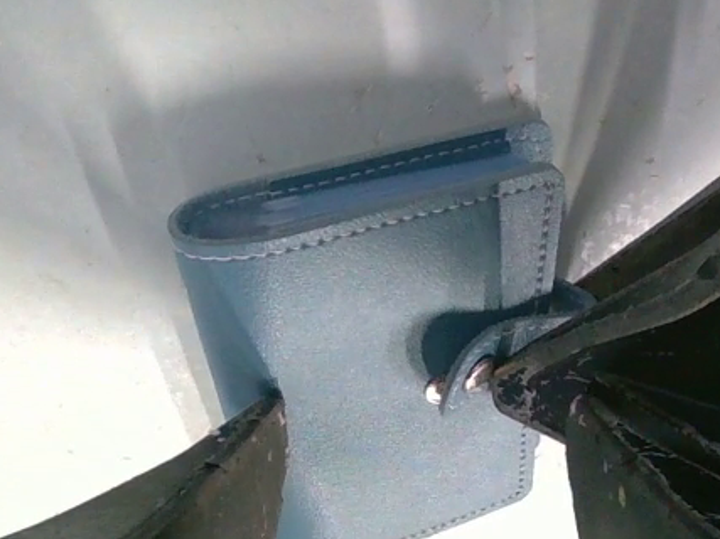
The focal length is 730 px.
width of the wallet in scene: 74 millimeters
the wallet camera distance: 140 millimeters
